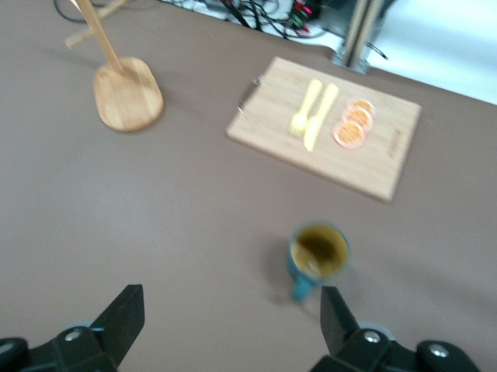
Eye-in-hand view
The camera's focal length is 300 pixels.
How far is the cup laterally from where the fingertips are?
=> 125 millimeters to the right, more or less.
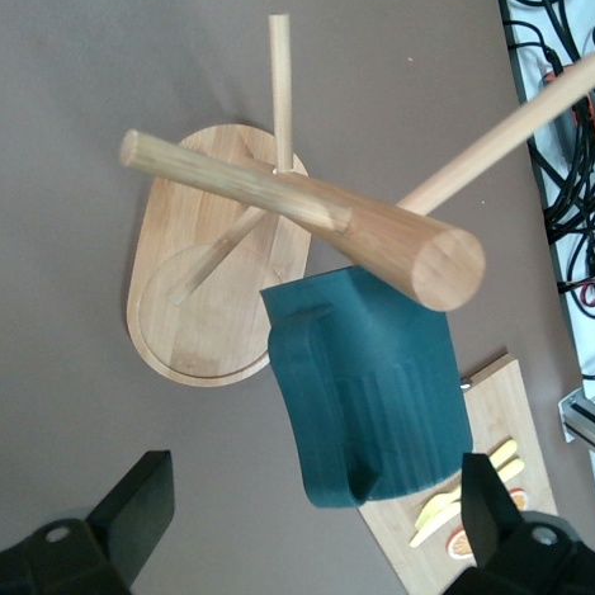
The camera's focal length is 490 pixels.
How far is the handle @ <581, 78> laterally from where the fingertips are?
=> 85 millimeters to the right, more or less.
